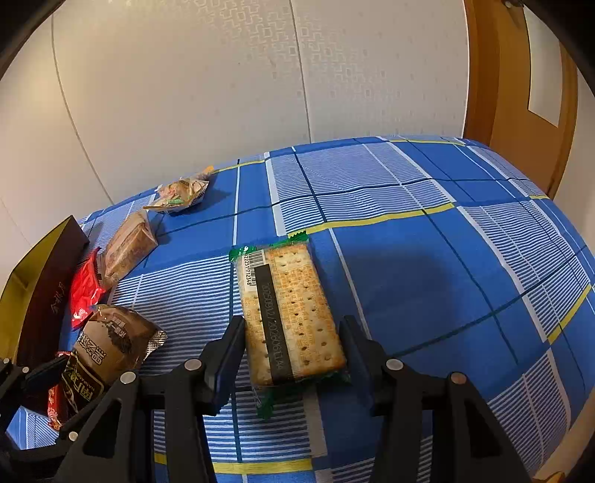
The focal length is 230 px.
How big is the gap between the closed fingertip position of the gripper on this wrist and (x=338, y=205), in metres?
0.115

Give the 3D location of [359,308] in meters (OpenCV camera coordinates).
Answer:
(0.039, 0.029, 0.130)

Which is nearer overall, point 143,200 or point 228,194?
point 228,194

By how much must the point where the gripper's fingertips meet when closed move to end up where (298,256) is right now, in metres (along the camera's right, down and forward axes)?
(0.002, -0.039, 0.012)

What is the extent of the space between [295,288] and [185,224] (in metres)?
0.155

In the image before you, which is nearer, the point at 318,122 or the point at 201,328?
the point at 201,328

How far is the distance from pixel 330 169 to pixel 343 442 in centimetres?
24.8

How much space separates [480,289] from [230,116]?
1.200 ft

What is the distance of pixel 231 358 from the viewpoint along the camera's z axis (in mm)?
86

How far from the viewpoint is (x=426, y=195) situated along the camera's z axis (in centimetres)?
19.3

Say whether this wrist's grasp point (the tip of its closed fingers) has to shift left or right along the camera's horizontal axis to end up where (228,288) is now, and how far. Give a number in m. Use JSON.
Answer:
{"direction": "left", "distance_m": 0.047}

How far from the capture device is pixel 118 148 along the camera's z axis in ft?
0.871

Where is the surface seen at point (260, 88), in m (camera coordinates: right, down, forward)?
(-0.048, -0.249, 0.262)

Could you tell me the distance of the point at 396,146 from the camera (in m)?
0.267

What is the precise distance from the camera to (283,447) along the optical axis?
8.4cm

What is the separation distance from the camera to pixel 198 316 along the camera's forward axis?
5.62 inches

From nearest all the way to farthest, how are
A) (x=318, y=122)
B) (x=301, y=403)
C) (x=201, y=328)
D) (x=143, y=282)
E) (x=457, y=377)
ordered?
(x=457, y=377)
(x=301, y=403)
(x=201, y=328)
(x=143, y=282)
(x=318, y=122)

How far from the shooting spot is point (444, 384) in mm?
63

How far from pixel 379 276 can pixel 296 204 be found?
102 millimetres

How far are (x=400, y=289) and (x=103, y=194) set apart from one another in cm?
48.9

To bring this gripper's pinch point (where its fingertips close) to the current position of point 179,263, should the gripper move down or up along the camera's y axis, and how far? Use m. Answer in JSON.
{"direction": "up", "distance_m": 0.033}

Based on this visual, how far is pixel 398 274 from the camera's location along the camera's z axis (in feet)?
0.463

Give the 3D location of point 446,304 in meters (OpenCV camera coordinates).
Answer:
(0.097, 0.028, 0.120)

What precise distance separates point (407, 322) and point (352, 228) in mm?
86

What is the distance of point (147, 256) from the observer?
194mm

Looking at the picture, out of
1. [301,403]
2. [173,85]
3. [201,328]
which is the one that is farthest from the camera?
[173,85]
